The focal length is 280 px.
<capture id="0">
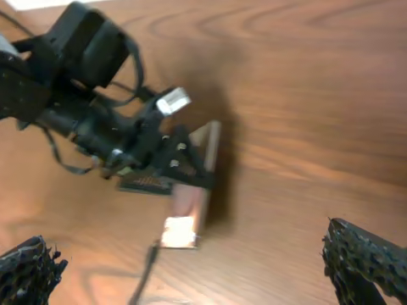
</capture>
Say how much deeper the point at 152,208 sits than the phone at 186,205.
By about 74 mm.

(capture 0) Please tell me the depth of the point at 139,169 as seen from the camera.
It's about 282 mm away.

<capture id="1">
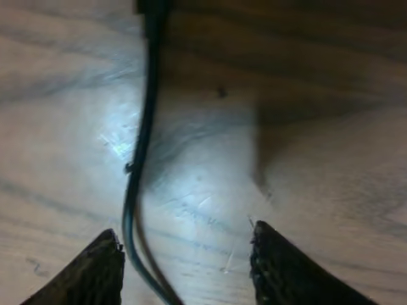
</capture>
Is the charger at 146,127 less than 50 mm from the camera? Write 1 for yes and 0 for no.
0

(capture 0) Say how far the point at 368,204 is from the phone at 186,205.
195 mm

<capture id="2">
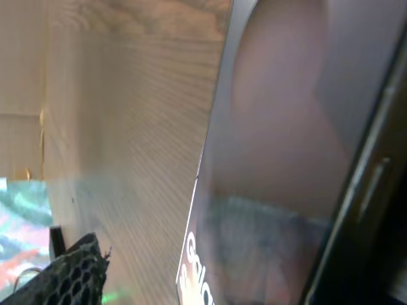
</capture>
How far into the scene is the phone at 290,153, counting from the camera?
About 88 mm from the camera.

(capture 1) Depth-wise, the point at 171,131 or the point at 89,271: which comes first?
Looks like the point at 89,271.

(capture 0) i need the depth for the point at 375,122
Somewhere near 339 mm.

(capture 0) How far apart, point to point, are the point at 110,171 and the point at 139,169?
Roughly 39 mm.

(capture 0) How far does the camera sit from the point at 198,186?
308 mm from the camera.

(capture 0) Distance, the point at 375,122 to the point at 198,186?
Around 220 mm, point to point.

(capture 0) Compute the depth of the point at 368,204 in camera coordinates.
It's roughly 309 mm from the lens.

